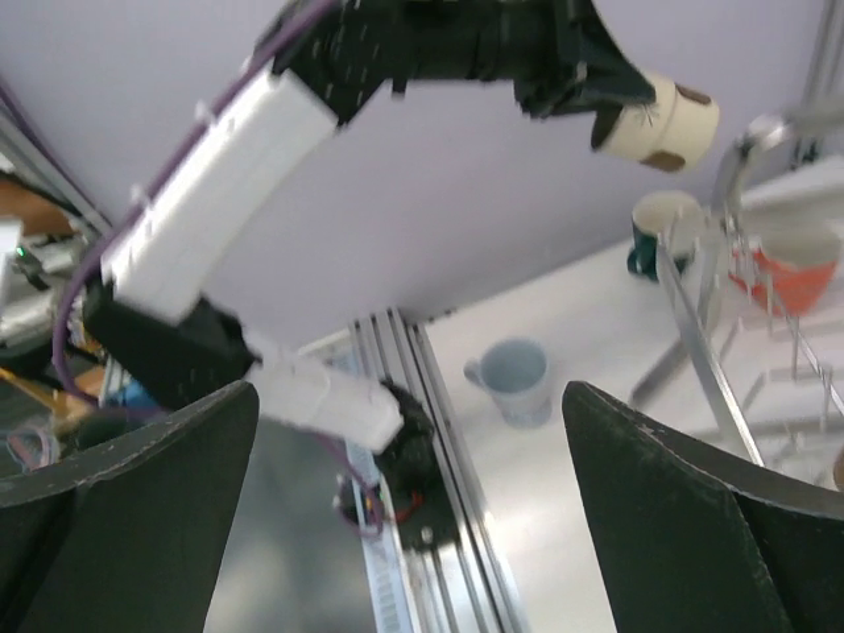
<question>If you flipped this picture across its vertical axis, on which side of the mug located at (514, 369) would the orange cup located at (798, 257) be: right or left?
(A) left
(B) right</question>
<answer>A</answer>
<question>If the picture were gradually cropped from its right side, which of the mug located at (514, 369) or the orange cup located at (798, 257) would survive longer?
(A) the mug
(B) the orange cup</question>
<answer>A</answer>
